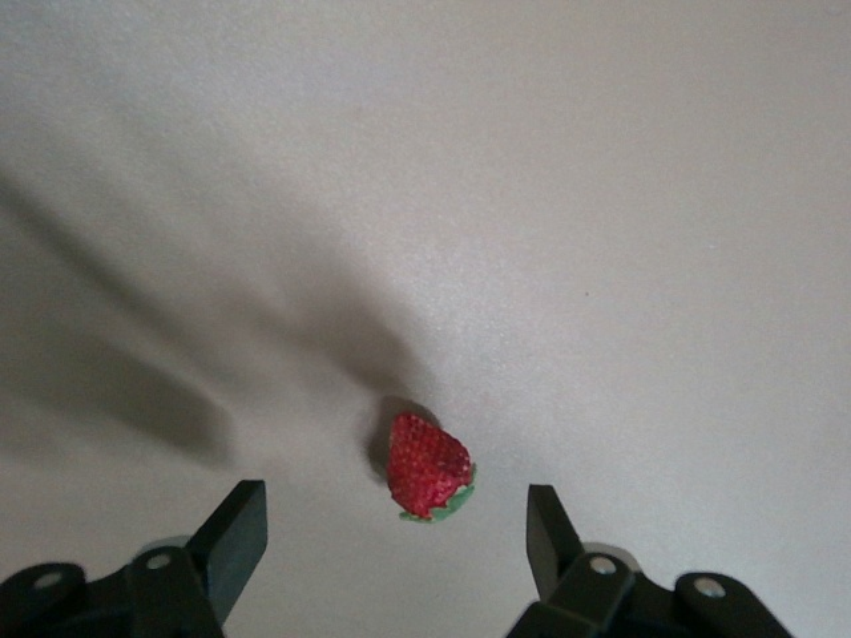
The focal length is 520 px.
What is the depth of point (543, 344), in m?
0.191
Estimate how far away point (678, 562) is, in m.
0.247
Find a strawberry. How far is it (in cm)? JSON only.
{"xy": [430, 468], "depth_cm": 16.8}
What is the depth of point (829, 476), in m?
0.264
